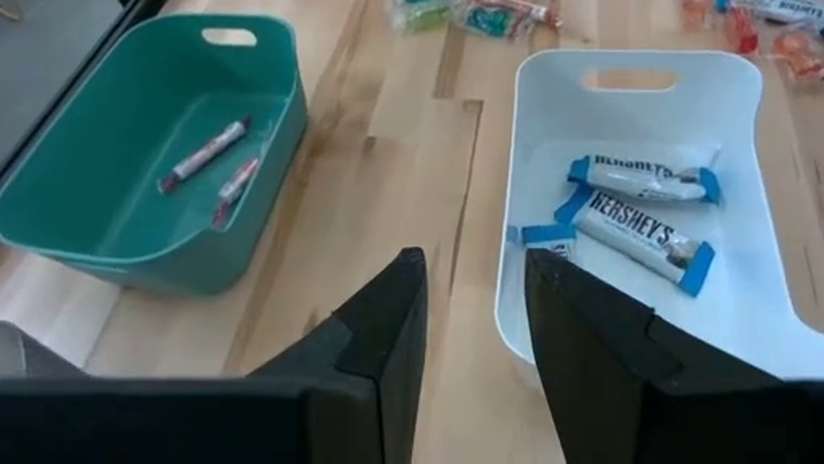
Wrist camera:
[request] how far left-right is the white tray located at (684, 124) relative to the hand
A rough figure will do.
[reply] Approximately 159 millimeters right.
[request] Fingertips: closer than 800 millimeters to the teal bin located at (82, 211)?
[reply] yes
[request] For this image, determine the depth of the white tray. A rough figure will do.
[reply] Close to 345 millimeters.
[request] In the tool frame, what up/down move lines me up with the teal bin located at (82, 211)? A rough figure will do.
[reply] Move the gripper 90 millimeters down.
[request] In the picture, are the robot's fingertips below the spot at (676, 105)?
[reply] Yes.
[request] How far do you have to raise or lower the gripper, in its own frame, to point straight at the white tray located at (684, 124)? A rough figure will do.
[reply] You'd move 29 millimeters down.
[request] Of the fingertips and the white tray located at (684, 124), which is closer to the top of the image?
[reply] The white tray located at (684, 124) is closer to the top edge than the fingertips.
